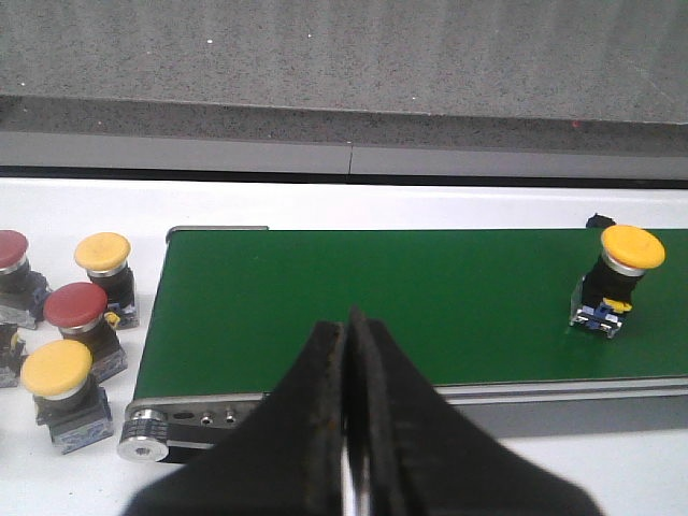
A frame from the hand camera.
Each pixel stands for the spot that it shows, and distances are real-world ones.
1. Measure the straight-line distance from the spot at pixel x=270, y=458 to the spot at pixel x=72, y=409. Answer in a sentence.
The straight-line distance between the spot at pixel x=270, y=458 and the spot at pixel x=72, y=409 is 12.7 inches.
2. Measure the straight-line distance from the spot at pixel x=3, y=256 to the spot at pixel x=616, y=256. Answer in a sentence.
The straight-line distance between the spot at pixel x=3, y=256 and the spot at pixel x=616, y=256 is 16.3 inches.
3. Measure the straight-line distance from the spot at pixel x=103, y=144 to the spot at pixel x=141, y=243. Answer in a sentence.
The straight-line distance between the spot at pixel x=103, y=144 and the spot at pixel x=141, y=243 is 5.0 inches.
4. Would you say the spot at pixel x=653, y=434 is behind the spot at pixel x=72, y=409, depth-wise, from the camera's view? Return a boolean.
true
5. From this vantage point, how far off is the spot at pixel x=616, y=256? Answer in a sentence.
The depth at the spot at pixel x=616, y=256 is 13.2 inches.
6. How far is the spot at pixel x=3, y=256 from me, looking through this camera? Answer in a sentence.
The depth at the spot at pixel x=3, y=256 is 14.8 inches.
